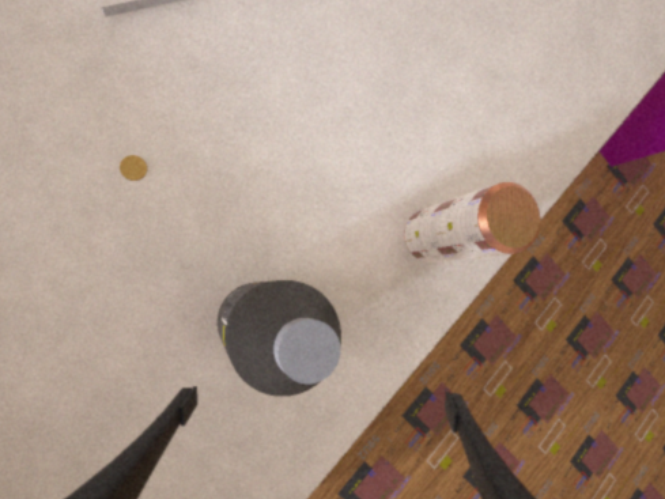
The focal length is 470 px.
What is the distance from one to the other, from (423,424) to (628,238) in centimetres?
89.7

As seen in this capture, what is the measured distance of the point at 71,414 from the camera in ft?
1.223

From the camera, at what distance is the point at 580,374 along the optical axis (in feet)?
4.634

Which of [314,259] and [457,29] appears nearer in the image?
[314,259]

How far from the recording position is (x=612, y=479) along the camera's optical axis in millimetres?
1417

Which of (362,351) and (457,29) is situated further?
(457,29)

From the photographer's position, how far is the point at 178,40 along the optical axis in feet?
1.373

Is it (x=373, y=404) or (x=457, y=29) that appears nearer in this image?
(x=373, y=404)

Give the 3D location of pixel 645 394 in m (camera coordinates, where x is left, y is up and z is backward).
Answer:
(-0.988, -0.461, -1.475)

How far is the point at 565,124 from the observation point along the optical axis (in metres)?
0.527

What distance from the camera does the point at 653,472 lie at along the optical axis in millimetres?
1461

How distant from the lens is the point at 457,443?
1.285m

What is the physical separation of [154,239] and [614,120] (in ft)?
1.693

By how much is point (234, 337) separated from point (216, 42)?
0.288 metres

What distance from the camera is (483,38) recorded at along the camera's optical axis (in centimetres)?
50.6

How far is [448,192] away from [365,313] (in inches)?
5.92

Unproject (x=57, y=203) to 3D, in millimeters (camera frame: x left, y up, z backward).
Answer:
(220, 37, -382)
